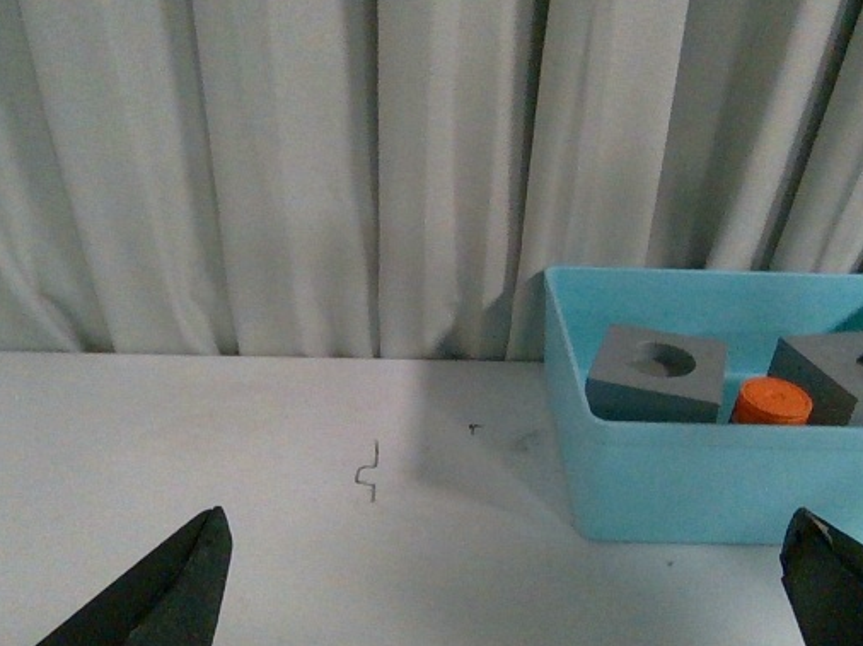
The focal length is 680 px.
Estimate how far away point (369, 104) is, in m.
0.521
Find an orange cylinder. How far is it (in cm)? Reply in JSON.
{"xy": [770, 401], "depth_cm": 46.9}
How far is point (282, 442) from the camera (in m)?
0.548
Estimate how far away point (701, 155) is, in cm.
55.6
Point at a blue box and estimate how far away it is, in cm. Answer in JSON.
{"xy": [645, 481], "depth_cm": 42.2}
